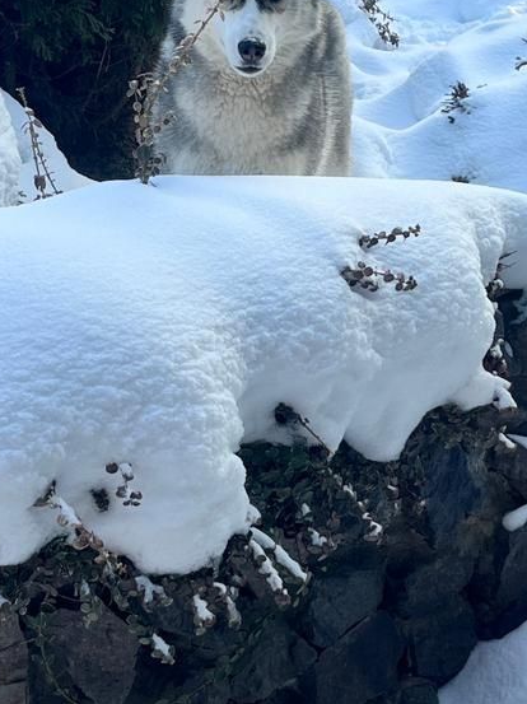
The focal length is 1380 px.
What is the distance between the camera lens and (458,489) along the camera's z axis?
330 cm

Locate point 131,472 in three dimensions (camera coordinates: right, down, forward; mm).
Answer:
(-244, 223, 2574)

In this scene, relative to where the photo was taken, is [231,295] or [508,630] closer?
[231,295]

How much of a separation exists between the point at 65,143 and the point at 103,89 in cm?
25

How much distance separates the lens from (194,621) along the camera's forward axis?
8.85 feet

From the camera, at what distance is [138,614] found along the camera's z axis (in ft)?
8.82

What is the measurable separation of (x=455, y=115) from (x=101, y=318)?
11.3 ft

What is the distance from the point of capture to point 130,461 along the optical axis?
2583mm

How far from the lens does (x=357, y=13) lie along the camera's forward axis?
24.0 feet

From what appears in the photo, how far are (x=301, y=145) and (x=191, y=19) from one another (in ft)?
1.89

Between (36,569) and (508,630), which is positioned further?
(508,630)

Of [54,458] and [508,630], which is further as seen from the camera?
[508,630]

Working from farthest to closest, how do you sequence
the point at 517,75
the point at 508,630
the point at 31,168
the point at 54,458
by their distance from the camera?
1. the point at 517,75
2. the point at 31,168
3. the point at 508,630
4. the point at 54,458

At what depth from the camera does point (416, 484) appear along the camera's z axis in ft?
10.5

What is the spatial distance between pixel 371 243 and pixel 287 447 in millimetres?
515

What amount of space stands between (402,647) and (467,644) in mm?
204

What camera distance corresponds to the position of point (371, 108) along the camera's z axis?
6339 mm

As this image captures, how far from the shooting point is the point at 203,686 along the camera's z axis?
9.55ft

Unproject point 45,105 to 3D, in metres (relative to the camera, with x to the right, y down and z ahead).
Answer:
(-0.81, -0.91, 5.07)

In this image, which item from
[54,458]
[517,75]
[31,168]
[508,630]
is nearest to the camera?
[54,458]

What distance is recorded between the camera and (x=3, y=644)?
2653 millimetres

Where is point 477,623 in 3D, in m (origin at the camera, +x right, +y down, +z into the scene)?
(0.54, 0.68, 3.52)

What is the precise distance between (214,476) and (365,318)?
1.86 feet
